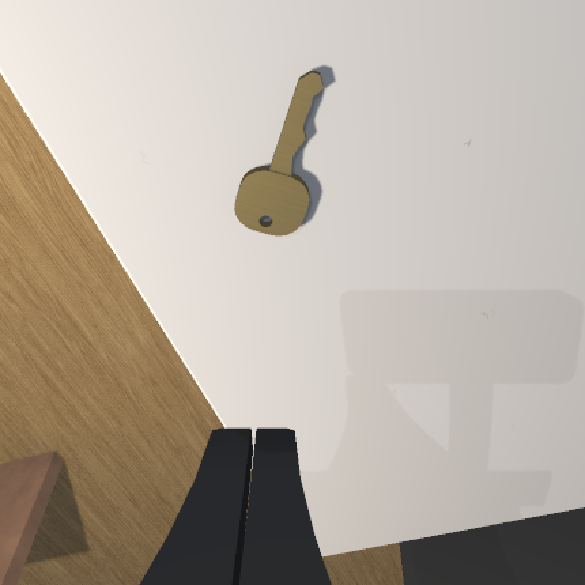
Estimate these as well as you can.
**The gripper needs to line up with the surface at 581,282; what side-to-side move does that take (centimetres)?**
9.3 centimetres right.

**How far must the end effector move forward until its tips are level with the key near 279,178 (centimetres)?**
9.8 centimetres.

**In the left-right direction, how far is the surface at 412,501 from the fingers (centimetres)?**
4.9 centimetres right.

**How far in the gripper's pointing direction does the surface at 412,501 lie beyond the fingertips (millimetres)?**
105 millimetres.

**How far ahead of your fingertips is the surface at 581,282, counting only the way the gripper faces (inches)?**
4.0 inches.

